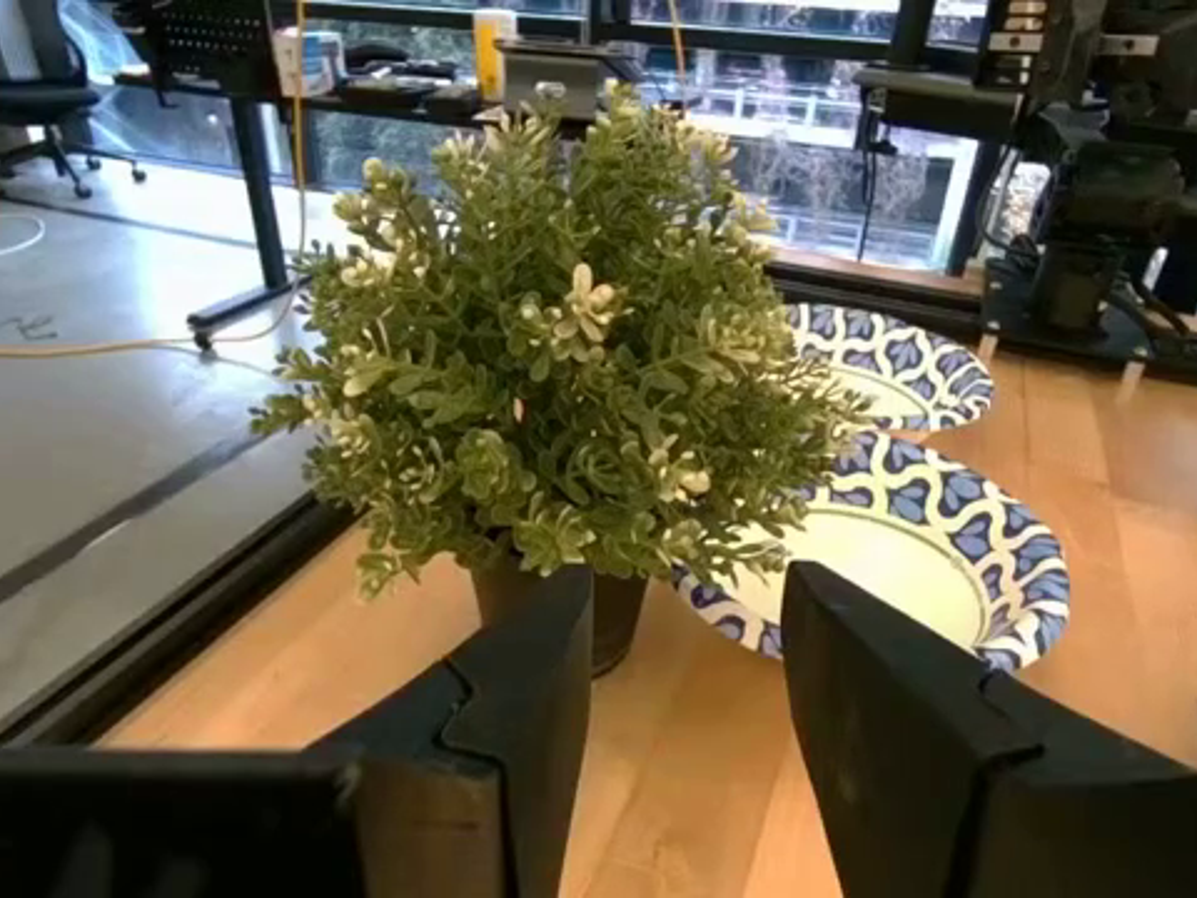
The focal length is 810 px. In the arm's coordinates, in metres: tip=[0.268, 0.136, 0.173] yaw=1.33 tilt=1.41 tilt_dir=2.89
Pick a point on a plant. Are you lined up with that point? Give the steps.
Plant: pixel (559, 375)
Where the gripper would land if it went straight down: below the image
Offset right in the image ≈ -0.027 m
Offset up in the image ≈ 0.127 m
Image right, in the arm's axes = (cos(yaw), sin(yaw)) = (cos(1.33), sin(1.33)) = (0.238, 0.971)
Image up, in the arm's axes = (-sin(yaw), cos(yaw)) = (-0.971, 0.238)
Move = offset right × image right + offset up × image up = -0.027 × (0.238, 0.971) + 0.127 × (-0.971, 0.238) = (-0.130, 0.004) m
Goal = tip + move = (0.268, 0.136) + (-0.130, 0.004) = (0.138, 0.140) m
Distance to move = √((-0.130)² + 0.004²) = 0.130 m
Lined up (within 0.02 m)? 0.130 ≥ 0.02, so no
